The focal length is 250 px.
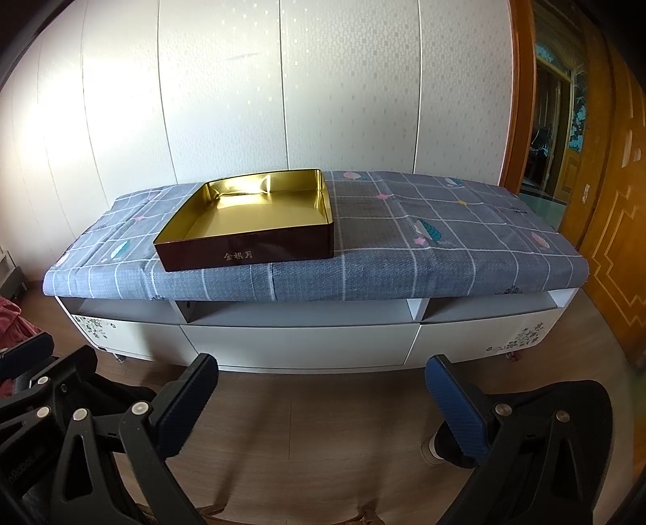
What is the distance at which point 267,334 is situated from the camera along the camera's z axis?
18.71 inches

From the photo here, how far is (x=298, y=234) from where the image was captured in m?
0.323

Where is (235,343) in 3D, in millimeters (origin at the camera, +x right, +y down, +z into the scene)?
(-183, 132, 494)

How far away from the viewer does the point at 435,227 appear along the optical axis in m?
0.420

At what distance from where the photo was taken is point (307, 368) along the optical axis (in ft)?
1.811

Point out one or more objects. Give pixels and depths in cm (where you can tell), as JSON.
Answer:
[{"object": "black chair seat", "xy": [565, 408]}, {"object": "white cabinet", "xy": [303, 343], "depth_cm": 49.4}, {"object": "grey checked cloth", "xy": [424, 242], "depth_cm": 37.7}, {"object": "shallow square tin", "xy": [246, 253], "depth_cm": 33.4}, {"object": "pink ruffled fabric", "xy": [14, 319]}]

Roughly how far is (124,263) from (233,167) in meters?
0.481

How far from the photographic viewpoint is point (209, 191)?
52.8 centimetres

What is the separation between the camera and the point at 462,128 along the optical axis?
598 mm

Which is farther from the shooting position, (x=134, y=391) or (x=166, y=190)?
(x=166, y=190)

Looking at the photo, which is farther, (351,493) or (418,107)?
(418,107)

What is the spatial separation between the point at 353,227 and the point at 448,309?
0.874 ft

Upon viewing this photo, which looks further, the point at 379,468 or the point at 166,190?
the point at 166,190

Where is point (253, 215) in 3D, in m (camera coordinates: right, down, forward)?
(-0.138, -0.135, 0.483)

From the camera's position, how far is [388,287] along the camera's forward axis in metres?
0.356

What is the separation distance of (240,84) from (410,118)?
1.703 feet

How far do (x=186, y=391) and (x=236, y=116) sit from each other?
2.539 feet

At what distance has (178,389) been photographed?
7.6 cm
